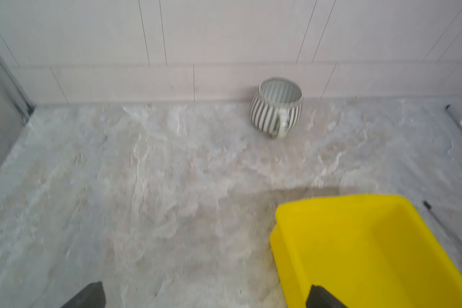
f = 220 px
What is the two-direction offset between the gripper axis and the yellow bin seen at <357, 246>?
To center the yellow bin seen at <357, 246> on the tool axis, the gripper moves 20.8 centimetres to the right and 15.1 centimetres down.
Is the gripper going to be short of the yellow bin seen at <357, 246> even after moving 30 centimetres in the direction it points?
no
